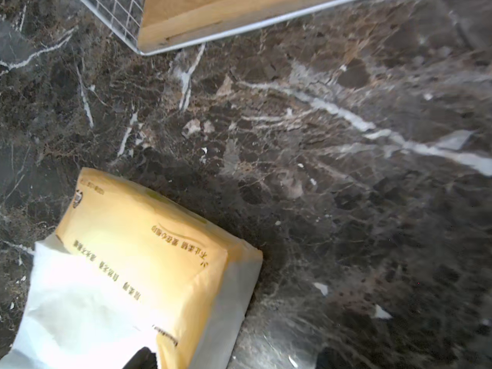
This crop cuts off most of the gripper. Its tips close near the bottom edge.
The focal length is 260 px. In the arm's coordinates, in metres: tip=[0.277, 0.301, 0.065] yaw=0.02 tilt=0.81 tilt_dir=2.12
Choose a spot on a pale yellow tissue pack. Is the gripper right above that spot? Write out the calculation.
Pale yellow tissue pack: pixel (139, 277)
Going straight down, the gripper lands at: (280, 329)
Error right in the picture: about -0.052 m
Error up in the picture: about 0.026 m
Picture right, in the arm's axes = (cos(yaw), sin(yaw)) = (cos(0.02), sin(0.02)) = (1.000, 0.020)
Picture up, in the arm's axes = (-sin(yaw), cos(yaw)) = (-0.020, 1.000)
Move = error right * picture right + error up * picture up = -0.052 * (1.000, 0.020) + 0.026 * (-0.020, 1.000) = (-0.053, 0.025) m
New position = tip + move = (0.277, 0.301) + (-0.053, 0.025) = (0.224, 0.326) m
Distance to move = sqrt((-0.053)^2 + 0.025^2) = 0.059 m
Lined up (within 0.02 m)? 0.059 >= 0.02, so no
